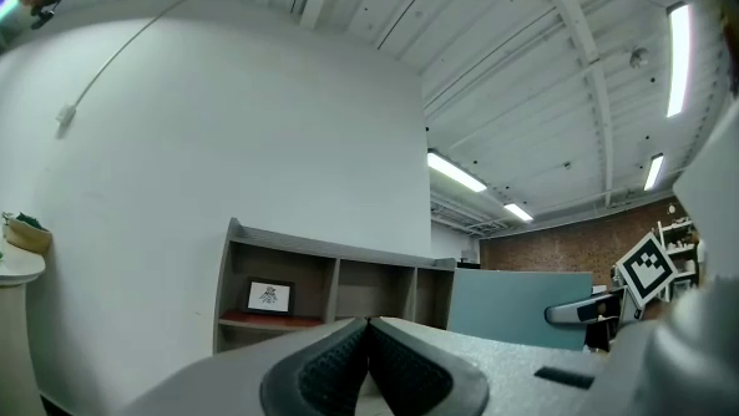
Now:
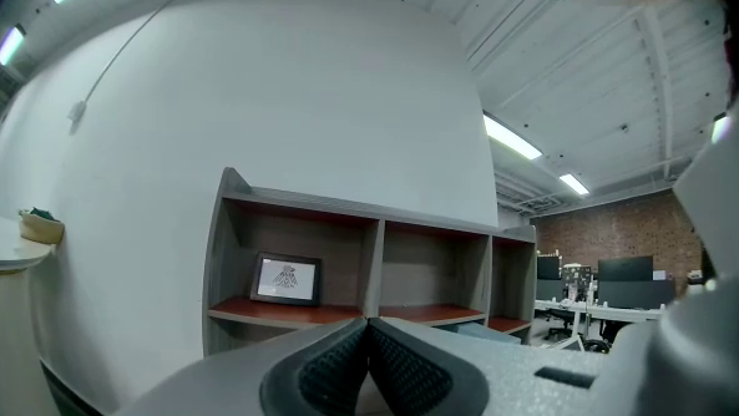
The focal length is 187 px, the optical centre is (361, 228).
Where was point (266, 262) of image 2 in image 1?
[254, 284]
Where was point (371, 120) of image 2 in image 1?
[336, 175]
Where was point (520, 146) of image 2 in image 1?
[466, 180]
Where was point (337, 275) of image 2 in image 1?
[305, 294]
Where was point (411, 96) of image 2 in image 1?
[370, 153]
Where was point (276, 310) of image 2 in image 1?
[262, 319]
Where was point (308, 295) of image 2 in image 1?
[285, 308]
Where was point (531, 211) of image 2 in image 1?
[480, 233]
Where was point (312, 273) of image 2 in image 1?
[287, 292]
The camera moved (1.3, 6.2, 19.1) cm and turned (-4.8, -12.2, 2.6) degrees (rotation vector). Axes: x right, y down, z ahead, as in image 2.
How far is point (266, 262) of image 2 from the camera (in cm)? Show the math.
Same point in image 1: (254, 284)
Lens distortion: too large to triangulate
Estimated depth ≈ 39.6 cm
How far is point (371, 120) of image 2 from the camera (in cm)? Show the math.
Same point in image 1: (336, 175)
Lens distortion: too large to triangulate
Estimated depth ≈ 54.2 cm
